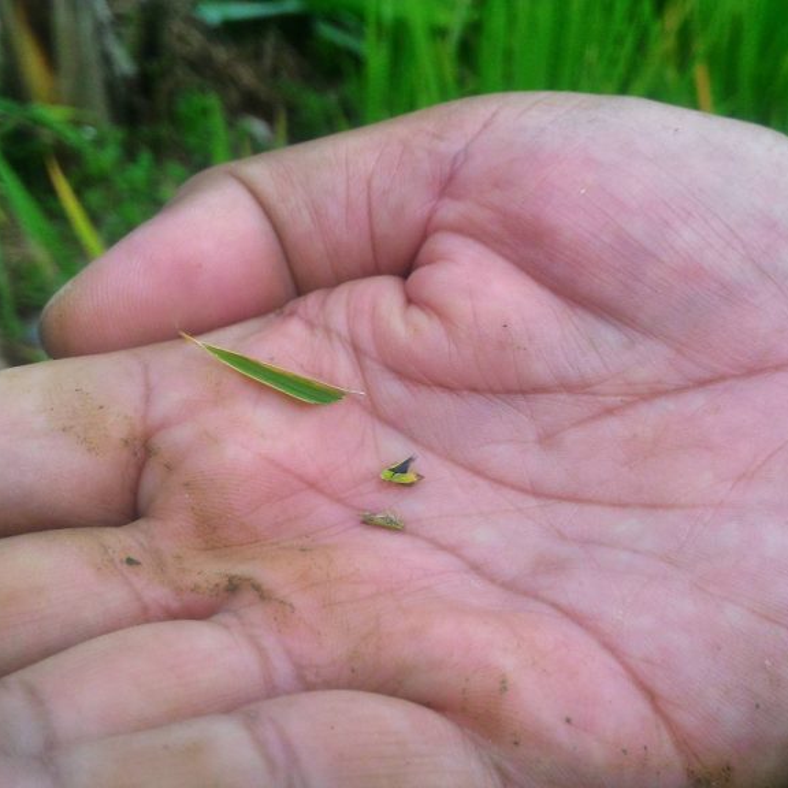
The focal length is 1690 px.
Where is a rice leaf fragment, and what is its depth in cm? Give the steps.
Position in the image: (275, 376)
Edge pixels: (179, 333), (361, 393)
Span in pixels = sqrt((361 - 179)^2 + (393 - 333)^2) = 192 px
True span: about 2.3 cm
Distance from the camera = focal length * true span / span in pixels = 1690 * 2.3 / 192 = 20.2 cm
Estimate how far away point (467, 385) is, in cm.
20.4
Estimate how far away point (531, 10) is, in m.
0.266
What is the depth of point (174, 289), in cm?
20.8
